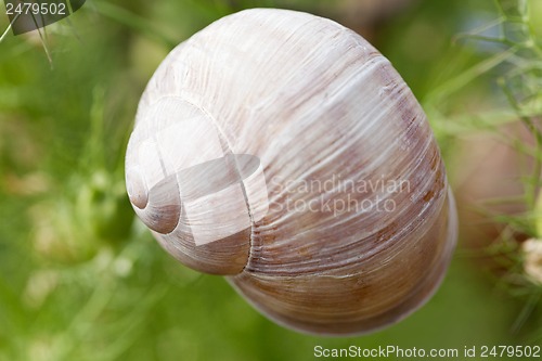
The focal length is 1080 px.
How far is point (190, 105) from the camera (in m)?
0.120
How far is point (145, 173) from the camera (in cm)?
11.9
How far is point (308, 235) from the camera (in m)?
0.118
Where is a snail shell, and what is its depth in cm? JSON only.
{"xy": [295, 171], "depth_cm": 11.6}
